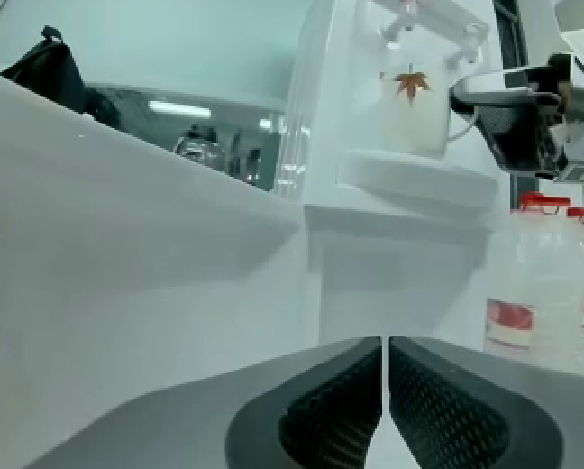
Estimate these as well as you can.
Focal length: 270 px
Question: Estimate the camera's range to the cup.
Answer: 235 mm

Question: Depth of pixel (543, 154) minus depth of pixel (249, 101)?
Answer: -721 mm

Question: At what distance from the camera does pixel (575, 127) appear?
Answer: 142 mm

